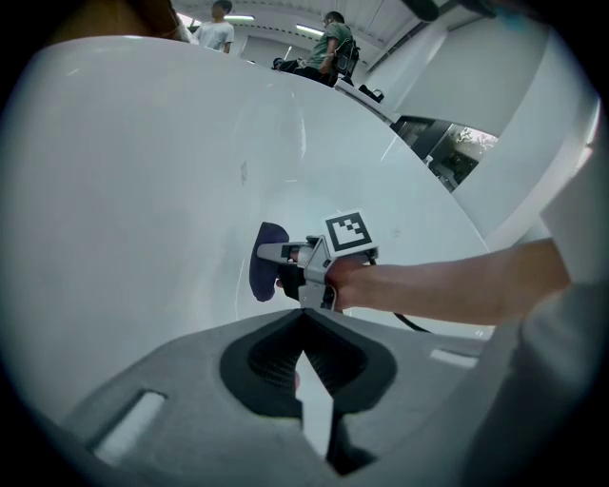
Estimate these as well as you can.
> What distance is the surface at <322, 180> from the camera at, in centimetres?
about 74.4 cm
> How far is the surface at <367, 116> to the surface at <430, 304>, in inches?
about 39.1 in
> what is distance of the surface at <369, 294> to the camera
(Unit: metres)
about 0.173 m
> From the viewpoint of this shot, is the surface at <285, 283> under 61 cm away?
yes
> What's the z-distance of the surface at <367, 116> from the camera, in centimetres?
about 65.0 cm
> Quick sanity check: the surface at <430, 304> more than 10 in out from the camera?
no
